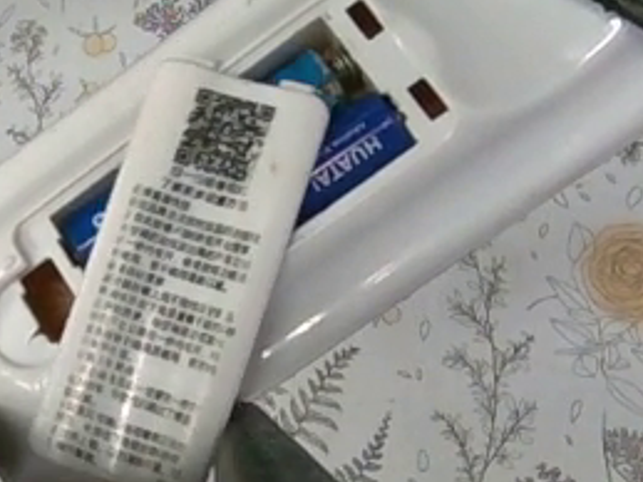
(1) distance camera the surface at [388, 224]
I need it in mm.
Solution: 143
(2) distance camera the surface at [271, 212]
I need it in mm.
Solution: 138
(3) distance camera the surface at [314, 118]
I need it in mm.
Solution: 140
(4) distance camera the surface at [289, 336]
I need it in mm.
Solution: 143
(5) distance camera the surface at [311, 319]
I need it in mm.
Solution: 143
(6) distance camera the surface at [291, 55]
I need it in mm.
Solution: 147
